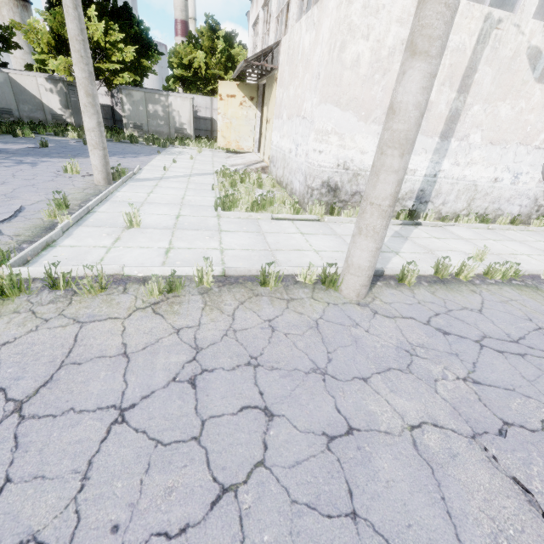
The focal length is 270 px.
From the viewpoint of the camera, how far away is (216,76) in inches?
1000

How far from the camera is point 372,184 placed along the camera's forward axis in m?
3.65

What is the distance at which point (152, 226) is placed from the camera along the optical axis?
20.0ft

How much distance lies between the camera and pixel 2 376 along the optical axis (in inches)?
99.7

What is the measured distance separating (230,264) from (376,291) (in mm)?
2610

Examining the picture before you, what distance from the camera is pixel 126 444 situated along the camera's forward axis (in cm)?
214

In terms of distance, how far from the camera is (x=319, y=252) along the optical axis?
19.2 ft

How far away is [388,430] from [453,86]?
29.6 feet

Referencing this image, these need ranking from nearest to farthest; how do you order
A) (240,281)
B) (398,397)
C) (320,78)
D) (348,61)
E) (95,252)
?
(398,397)
(240,281)
(95,252)
(348,61)
(320,78)

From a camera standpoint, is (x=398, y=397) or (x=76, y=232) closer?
(x=398, y=397)

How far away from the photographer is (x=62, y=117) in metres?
21.1

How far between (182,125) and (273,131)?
14003mm

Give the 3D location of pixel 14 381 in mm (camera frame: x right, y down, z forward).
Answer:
(-2365, 1005, 2502)

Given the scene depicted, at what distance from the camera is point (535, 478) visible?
2.22 metres

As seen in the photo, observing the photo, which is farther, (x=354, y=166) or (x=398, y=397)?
(x=354, y=166)

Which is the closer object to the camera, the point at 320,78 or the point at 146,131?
the point at 320,78

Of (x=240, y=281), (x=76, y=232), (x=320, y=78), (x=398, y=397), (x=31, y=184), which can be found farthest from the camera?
(x=31, y=184)

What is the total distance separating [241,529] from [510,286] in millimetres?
6380

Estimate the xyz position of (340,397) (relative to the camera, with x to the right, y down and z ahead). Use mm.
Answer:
(690, 1264, 2742)

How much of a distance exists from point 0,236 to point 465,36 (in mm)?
11286

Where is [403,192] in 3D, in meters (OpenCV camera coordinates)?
(4.19, -2.54, 8.68)

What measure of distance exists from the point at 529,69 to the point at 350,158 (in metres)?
5.45

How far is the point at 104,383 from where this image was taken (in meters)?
2.58
